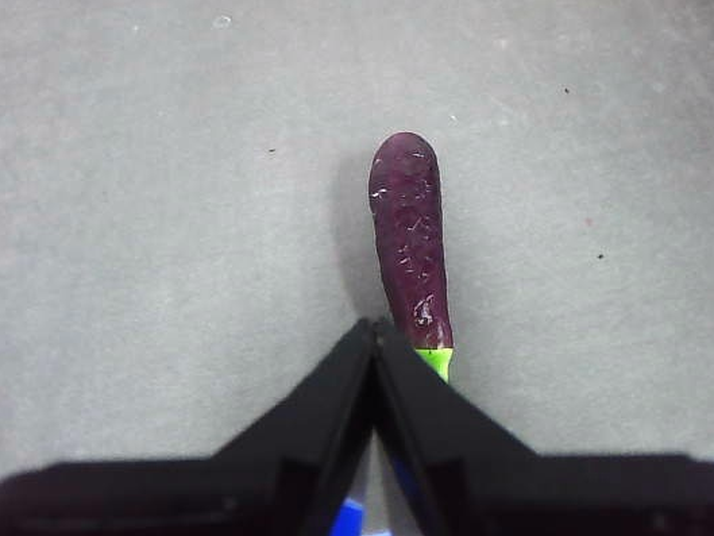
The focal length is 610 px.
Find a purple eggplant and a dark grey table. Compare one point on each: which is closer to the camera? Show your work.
Purple eggplant: pixel (410, 234), depth ≈ 33.8 cm
Dark grey table: pixel (131, 159), depth ≈ 44.2 cm
Depths: 33.8 < 44.2
Closer: purple eggplant
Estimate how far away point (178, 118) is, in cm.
45.9
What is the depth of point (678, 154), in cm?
39.9
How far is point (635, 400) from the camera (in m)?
0.322
